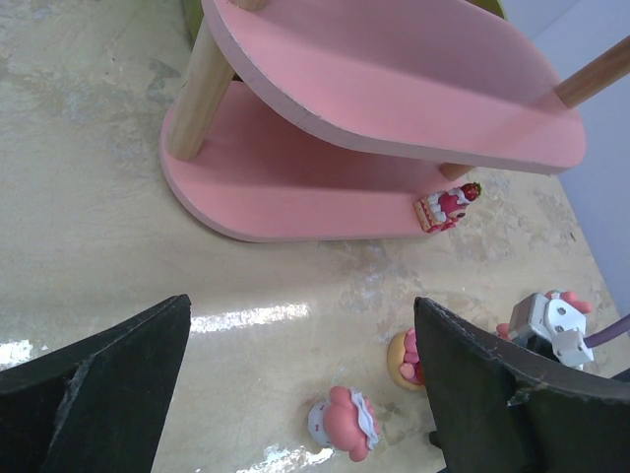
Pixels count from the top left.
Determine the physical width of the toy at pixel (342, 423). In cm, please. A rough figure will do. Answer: About 6 centimeters.
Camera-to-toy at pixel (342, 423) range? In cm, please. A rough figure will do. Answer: About 31 centimeters.
